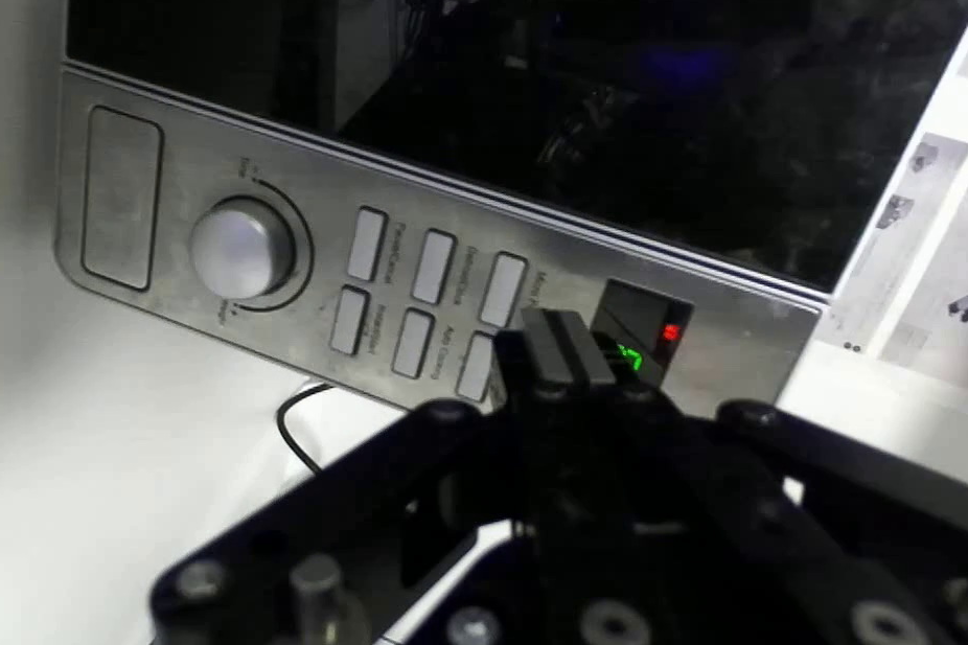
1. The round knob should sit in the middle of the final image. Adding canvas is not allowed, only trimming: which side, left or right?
right
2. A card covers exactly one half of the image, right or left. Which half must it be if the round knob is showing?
right
